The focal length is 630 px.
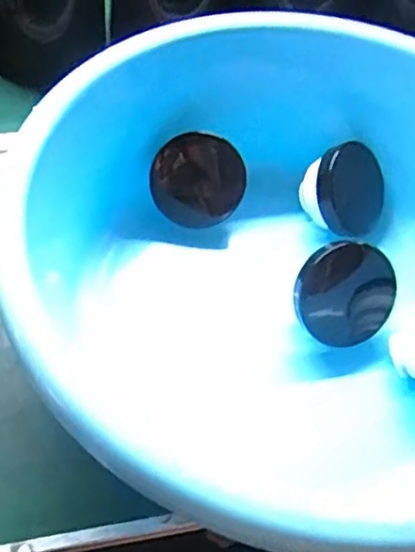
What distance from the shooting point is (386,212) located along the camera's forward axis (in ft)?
1.793

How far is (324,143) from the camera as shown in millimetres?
535

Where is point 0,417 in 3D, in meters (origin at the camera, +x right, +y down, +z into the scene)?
(-0.148, 0.102, 0.438)

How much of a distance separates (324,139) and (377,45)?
81 mm

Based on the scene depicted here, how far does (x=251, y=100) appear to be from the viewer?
516 mm

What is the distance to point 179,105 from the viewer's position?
0.500 metres

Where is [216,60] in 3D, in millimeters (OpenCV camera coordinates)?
(7, -166, 491)

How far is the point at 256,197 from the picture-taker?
54.8 cm

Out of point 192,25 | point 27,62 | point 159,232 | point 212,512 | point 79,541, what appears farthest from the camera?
point 27,62

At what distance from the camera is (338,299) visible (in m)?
0.503

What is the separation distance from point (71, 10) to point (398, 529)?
548 millimetres

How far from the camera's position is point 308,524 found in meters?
0.294

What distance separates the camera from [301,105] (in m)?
0.522

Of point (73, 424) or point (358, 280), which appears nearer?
point (73, 424)

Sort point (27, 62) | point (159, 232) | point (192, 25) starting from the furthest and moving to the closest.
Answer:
1. point (27, 62)
2. point (159, 232)
3. point (192, 25)

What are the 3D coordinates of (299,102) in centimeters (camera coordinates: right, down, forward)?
(7.3, -14.0, 52.1)

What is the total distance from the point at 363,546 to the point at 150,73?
34.7 cm

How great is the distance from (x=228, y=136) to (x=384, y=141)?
0.408 feet

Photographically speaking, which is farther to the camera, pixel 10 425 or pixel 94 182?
pixel 94 182

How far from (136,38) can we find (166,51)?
0.077ft

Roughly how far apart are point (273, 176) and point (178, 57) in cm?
13.0

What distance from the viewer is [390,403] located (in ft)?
1.550

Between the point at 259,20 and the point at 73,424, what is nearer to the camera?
the point at 73,424
